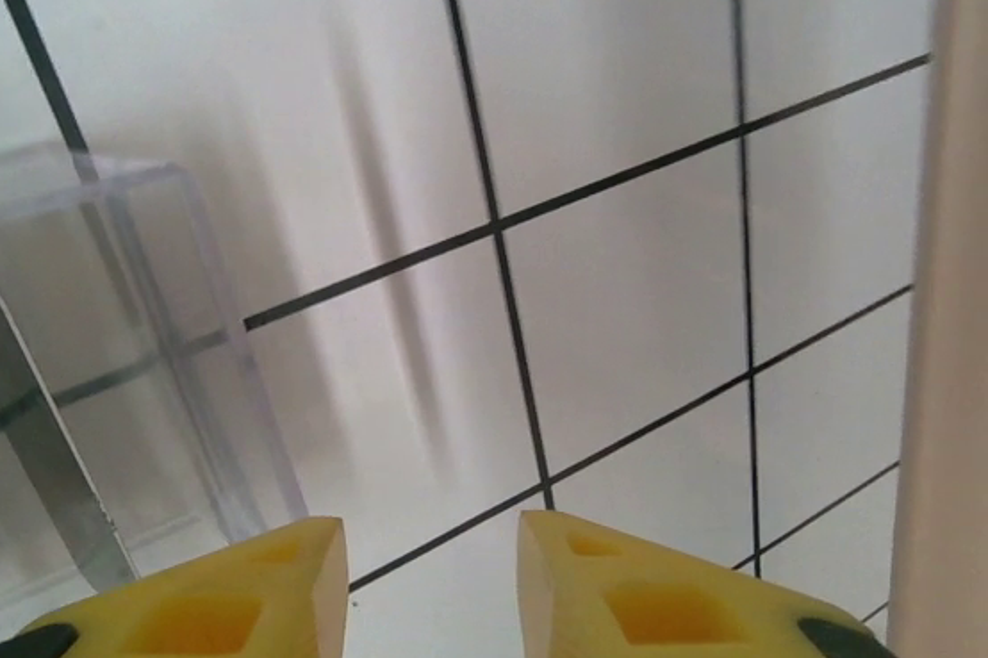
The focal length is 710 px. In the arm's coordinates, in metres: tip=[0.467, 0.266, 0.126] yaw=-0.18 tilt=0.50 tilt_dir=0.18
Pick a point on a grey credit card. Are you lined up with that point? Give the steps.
Grey credit card: pixel (79, 507)
Where the gripper would land: (241, 319)
Error right in the picture ≈ -0.046 m
Error up in the picture ≈ -0.039 m
Picture right, in the arm's axes = (cos(yaw), sin(yaw)) = (cos(-0.18), sin(-0.18)) = (0.984, -0.179)
Picture up, in the arm's axes = (-sin(yaw), cos(yaw)) = (0.179, 0.984)
Move = error right * picture right + error up * picture up = -0.046 * (0.984, -0.179) + (-0.039) * (0.179, 0.984) = (-0.052, -0.030) m
New position = tip + move = (0.467, 0.266) + (-0.052, -0.030) = (0.415, 0.236) m
Length of the move = sqrt((-0.052)^2 + (-0.030)^2) = 0.060 m
Lined up (within 0.02 m)? 0.060 >= 0.02, so no
